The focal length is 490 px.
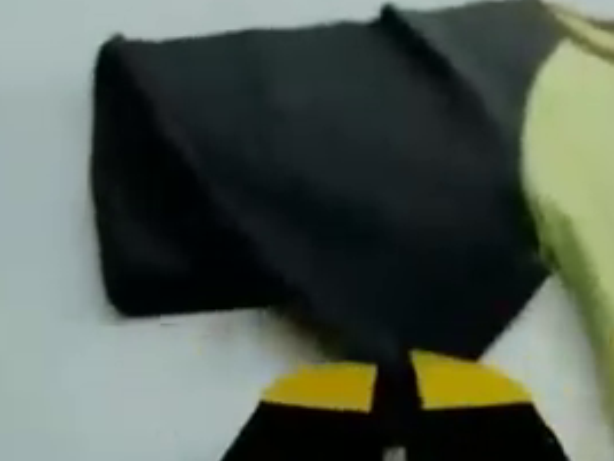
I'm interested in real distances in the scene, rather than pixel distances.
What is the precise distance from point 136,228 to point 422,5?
218 millimetres

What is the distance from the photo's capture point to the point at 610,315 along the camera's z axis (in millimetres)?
143

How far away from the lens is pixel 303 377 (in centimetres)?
10.4

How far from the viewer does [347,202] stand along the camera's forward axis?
15.3 cm

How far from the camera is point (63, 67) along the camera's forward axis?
0.18 metres

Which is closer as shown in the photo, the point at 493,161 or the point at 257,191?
the point at 257,191

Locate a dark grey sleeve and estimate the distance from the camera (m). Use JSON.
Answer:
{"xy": [312, 163], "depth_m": 0.161}

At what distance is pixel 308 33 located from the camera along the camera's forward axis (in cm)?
21.8

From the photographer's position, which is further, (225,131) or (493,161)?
(493,161)

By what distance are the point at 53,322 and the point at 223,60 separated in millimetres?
121

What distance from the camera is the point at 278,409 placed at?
0.300 feet

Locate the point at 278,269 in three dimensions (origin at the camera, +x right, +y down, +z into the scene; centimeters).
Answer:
(-0.8, 1.1, 13.5)

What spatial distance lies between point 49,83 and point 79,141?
0.126 ft

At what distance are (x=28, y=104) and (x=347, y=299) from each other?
142 millimetres

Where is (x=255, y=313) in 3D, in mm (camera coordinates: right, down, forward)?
(-15, 24, 138)

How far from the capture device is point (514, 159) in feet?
0.60

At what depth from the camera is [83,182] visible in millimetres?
153

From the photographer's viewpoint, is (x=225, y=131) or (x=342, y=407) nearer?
(x=342, y=407)
